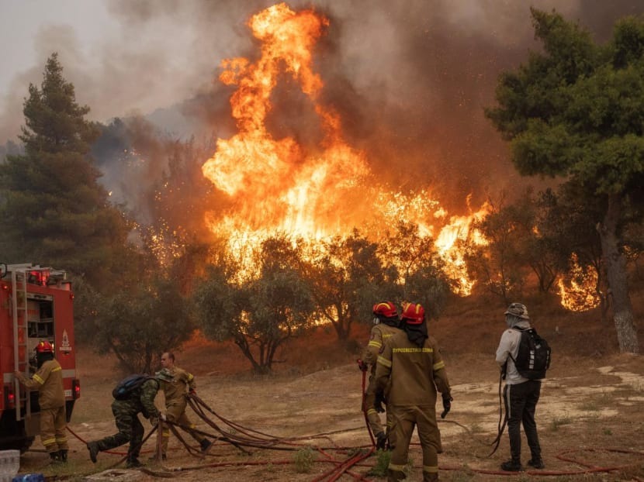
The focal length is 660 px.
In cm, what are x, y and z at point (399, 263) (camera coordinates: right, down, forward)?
(460, 135, 3878)

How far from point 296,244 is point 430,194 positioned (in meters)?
16.5

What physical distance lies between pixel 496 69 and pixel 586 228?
3292 centimetres

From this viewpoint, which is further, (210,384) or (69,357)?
(210,384)

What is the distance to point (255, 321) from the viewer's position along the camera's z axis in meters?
31.7

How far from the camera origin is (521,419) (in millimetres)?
9000

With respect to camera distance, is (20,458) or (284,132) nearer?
(20,458)

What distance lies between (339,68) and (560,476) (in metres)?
50.6

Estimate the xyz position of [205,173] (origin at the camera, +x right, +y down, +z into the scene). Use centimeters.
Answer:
(-901, -524, 5072)

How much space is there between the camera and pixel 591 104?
2508cm

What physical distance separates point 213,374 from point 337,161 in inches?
930

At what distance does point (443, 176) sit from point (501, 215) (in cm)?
1799

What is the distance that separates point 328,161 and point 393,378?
45026mm

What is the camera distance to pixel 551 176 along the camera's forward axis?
26344mm

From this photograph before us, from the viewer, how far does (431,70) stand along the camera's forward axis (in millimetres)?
61844

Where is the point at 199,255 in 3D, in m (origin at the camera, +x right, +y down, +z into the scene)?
(-10.02, 1.17, 53.56)

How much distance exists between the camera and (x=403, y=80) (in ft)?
199

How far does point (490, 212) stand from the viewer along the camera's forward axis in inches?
1729

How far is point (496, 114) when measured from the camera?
28938mm

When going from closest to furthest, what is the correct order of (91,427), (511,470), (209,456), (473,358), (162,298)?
(511,470) < (209,456) < (91,427) < (473,358) < (162,298)

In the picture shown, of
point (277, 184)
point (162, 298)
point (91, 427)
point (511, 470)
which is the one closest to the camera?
point (511, 470)

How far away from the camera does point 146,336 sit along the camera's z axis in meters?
34.1

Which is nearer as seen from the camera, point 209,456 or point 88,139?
point 209,456
